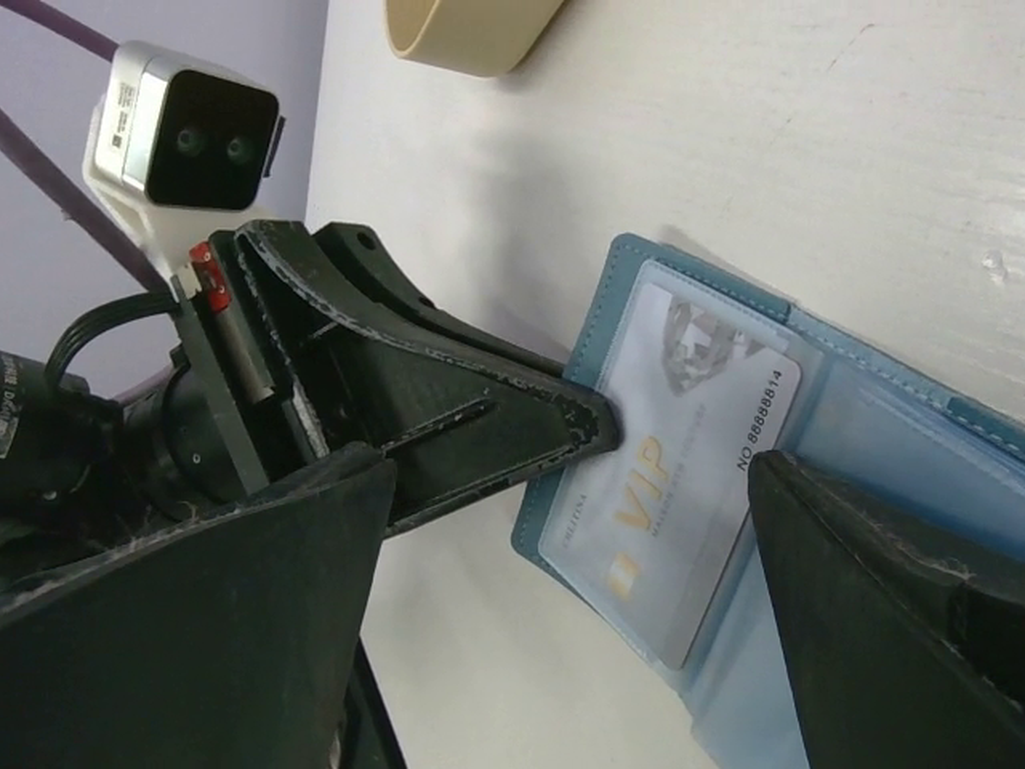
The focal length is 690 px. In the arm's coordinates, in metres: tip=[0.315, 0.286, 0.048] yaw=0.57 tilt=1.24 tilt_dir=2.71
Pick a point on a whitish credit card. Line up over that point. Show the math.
Whitish credit card: at (679, 462)
Spot straight below the gripper: (698, 461)
Gap right in the image ≈ -0.006 m
Gap up in the image ≈ -0.001 m
Image right, in the arm's axes = (cos(yaw), sin(yaw)) = (cos(0.57), sin(0.57)) = (0.842, 0.540)
Image up, in the arm's axes = (-sin(yaw), cos(yaw)) = (-0.540, 0.842)
Move = gap right × image right + gap up × image up = -0.006 × (0.842, 0.540) + (-0.001) × (-0.540, 0.842) = (-0.005, -0.004) m
Target = tip + move = (0.315, 0.286) + (-0.005, -0.004) = (0.310, 0.282) m
Distance to move = √((-0.005)² + (-0.004)²) = 0.006 m
Already lined up (within 0.02 m)? 0.006 < 0.02, so yes
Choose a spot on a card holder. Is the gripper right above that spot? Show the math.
Card holder: at (931, 457)
Spot straight below the gripper: (698, 461)
Gap right in the image ≈ 0.056 m
Gap up in the image ≈ 0.003 m
Image right, in the arm's axes = (cos(yaw), sin(yaw)) = (cos(0.57), sin(0.57)) = (0.842, 0.540)
Image up, in the arm's axes = (-sin(yaw), cos(yaw)) = (-0.540, 0.842)
Move = gap right × image right + gap up × image up = 0.056 × (0.842, 0.540) + 0.003 × (-0.540, 0.842) = (0.046, 0.033) m
Target = tip + move = (0.315, 0.286) + (0.046, 0.033) = (0.361, 0.319) m
Distance to move = √(0.046² + 0.033²) = 0.057 m
Lined up (within 0.02 m)? 0.057 ≥ 0.02, so no
